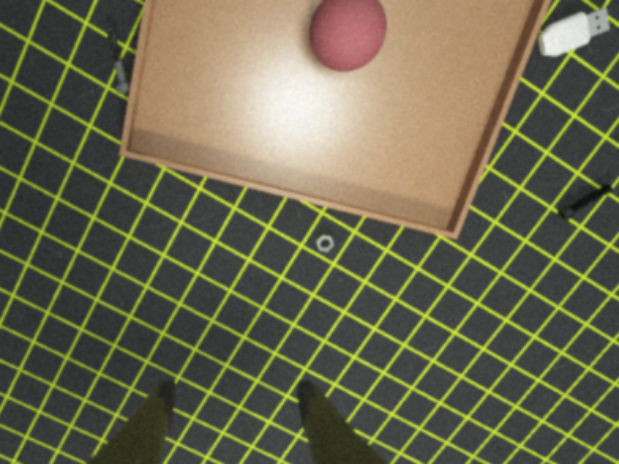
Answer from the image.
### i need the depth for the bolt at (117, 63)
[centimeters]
The depth is 27.8 centimeters.

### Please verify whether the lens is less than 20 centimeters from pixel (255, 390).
No.

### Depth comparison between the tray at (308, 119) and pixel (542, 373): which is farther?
That would be pixel (542, 373).

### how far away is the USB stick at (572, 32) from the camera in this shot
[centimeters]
31.0 centimeters from the camera.

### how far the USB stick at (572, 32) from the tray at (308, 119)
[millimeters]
Approximately 151 millimeters.

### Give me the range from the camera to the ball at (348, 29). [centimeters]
Looks like 25.9 centimeters.

